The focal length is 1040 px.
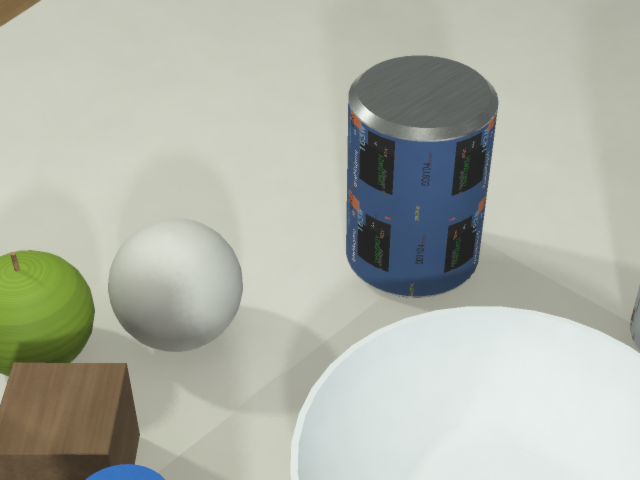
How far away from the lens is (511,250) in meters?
0.589

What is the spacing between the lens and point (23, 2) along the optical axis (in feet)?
6.942

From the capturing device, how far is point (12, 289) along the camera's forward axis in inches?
19.03

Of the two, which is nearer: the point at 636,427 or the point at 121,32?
the point at 636,427

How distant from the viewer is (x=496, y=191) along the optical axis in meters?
0.630

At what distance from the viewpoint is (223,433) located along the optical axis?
48.9 cm

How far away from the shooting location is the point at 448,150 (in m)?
0.492

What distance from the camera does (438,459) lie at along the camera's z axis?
1.548ft

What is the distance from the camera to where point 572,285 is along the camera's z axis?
56.7cm

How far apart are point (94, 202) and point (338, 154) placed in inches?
6.09

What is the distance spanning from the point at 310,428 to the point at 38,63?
0.415m

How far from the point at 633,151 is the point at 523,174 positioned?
7.7 centimetres

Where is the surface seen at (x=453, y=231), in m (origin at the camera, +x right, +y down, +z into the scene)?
(0.068, -0.004, 0.528)

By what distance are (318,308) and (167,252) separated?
100 mm

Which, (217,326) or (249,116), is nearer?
(217,326)

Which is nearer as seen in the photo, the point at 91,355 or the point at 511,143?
the point at 91,355

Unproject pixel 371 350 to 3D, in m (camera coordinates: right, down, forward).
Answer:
(0.024, 0.051, 0.479)
